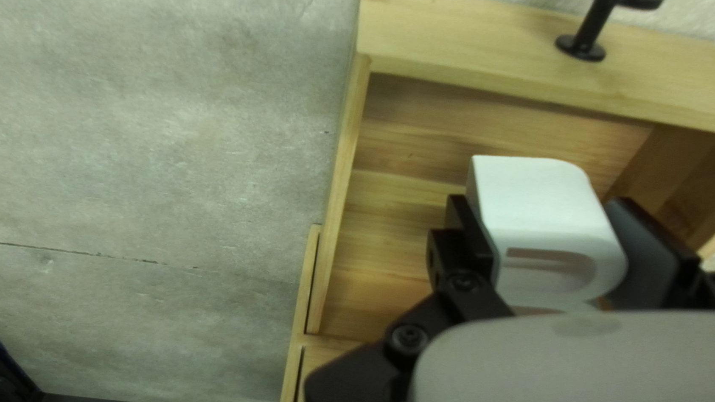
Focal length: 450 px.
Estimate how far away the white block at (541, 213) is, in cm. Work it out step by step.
True size ~ 5.8 cm
Edges: (524, 157), (570, 303)
Size in the image = sqrt((570 - 524)**2 + (303 - 157)**2) = 153 px
Depth = focal length * true size / size in the image = 450 * 5.8 / 153 = 17.1 cm
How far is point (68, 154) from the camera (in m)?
0.263
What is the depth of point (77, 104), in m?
0.238
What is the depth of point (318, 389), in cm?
9.5
